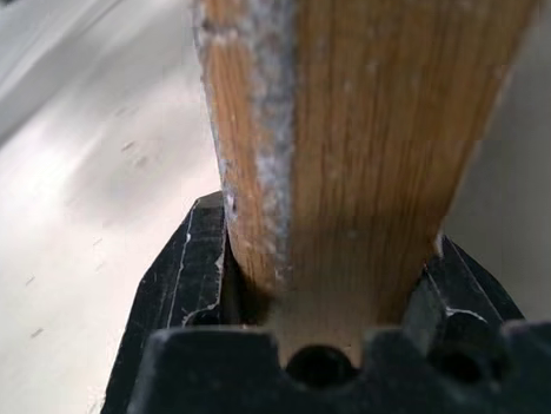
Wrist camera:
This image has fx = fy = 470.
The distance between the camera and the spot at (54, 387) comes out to 0.16 m.
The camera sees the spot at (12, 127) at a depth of 0.28 m.
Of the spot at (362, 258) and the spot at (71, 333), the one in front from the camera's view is the spot at (362, 258).
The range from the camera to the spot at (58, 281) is 0.18 m.
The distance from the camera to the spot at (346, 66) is 0.06 m.
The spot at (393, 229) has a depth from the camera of 0.06 m.
